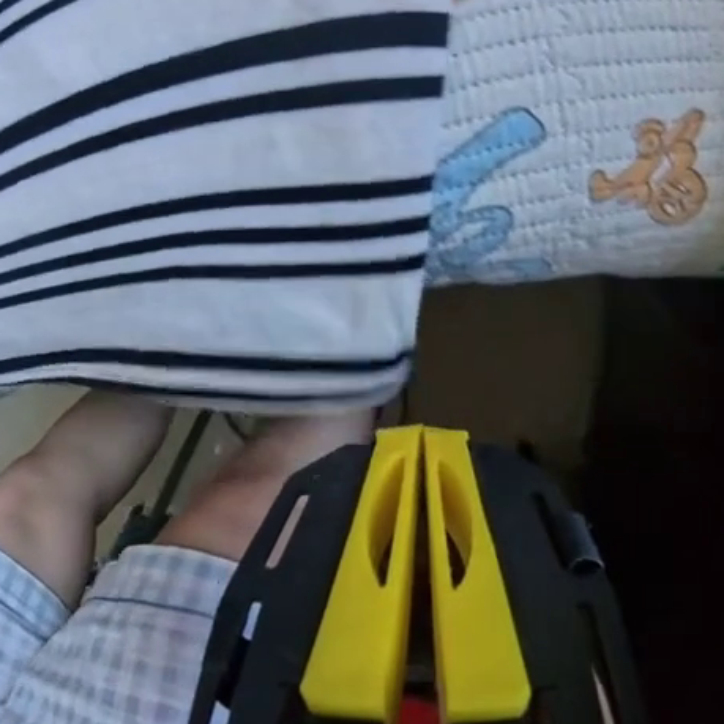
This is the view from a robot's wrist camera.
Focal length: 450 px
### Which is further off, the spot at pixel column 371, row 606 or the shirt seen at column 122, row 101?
Farther: the shirt seen at column 122, row 101

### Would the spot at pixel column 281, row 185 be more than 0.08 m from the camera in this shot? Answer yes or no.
yes

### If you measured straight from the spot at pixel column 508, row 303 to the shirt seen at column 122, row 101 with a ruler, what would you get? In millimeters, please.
Somewhere around 642 mm.

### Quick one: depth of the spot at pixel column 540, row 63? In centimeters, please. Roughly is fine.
It's about 14 cm away.

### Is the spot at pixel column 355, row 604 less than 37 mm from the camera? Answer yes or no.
no

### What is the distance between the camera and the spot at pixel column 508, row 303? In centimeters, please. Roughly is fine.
About 71 cm from the camera.

